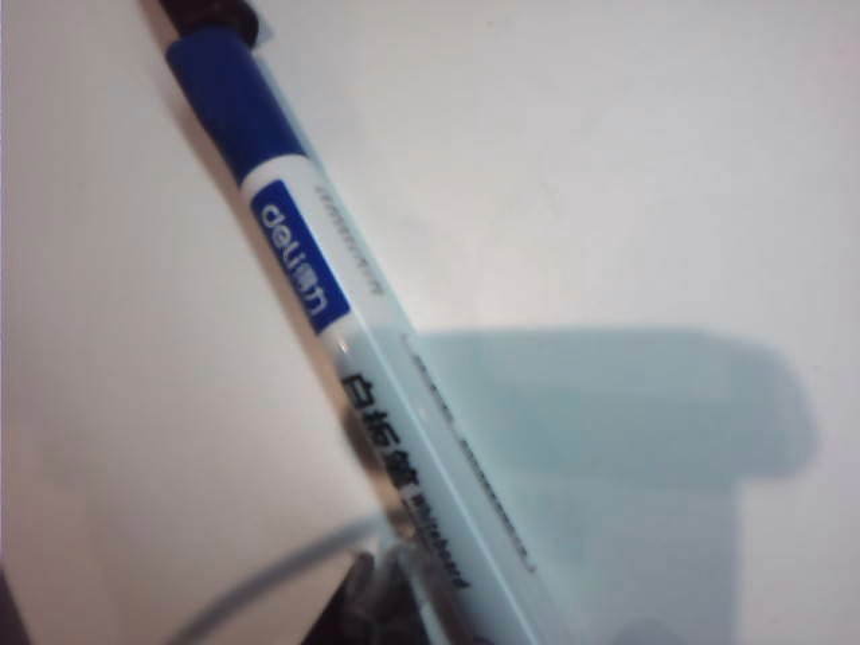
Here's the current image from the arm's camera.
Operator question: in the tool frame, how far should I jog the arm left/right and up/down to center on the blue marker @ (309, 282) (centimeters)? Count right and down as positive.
-1.4, -3.1
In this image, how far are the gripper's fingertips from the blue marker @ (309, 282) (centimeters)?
4.7
